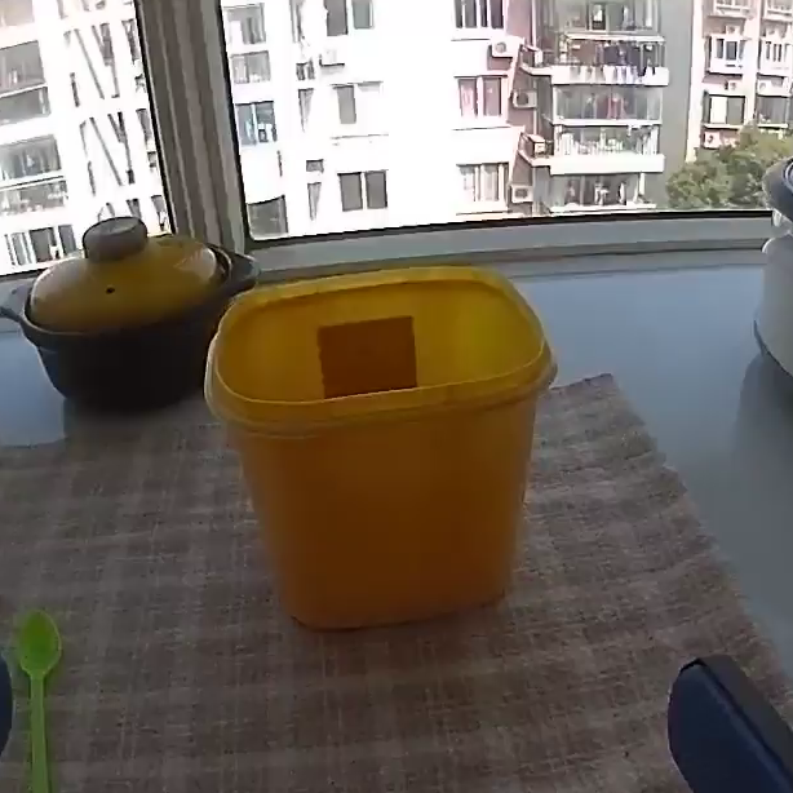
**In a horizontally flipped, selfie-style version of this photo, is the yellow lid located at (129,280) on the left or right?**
right

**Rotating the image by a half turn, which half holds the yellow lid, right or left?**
right

